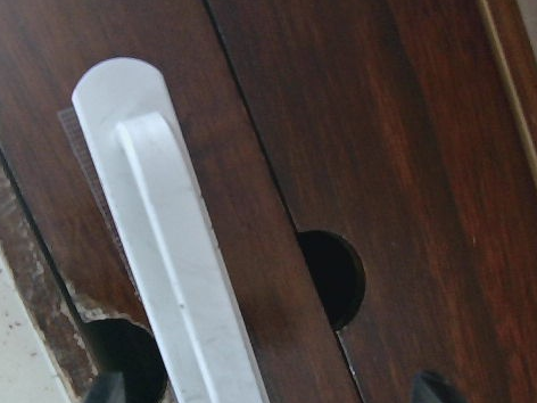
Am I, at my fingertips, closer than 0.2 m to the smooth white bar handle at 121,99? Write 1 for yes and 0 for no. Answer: 1
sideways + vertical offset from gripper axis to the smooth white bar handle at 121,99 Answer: left by 0.045 m, then up by 0.082 m
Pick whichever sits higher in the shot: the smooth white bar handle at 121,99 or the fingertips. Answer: the smooth white bar handle at 121,99
